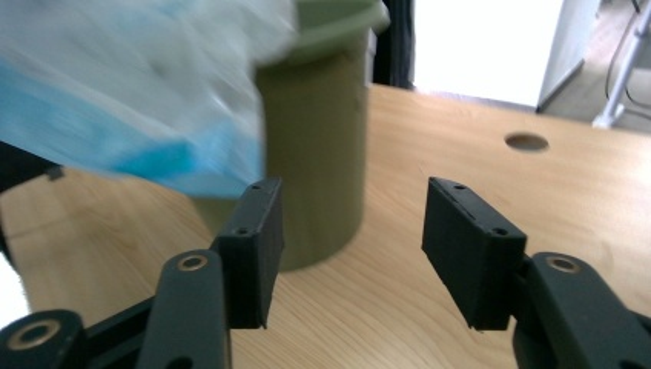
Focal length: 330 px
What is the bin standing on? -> The bin is standing on the wooden table.
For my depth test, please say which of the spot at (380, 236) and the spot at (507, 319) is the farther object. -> The farther one is the spot at (380, 236).
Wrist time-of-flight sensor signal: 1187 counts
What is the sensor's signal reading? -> 1187 counts
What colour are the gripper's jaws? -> The gripper's jaws are black.
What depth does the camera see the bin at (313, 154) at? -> That's 239 millimetres.
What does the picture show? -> A black two-jaw gripper is open above a wooden table, with a green bin and a blurred white-and-blue plastic bag on the left.
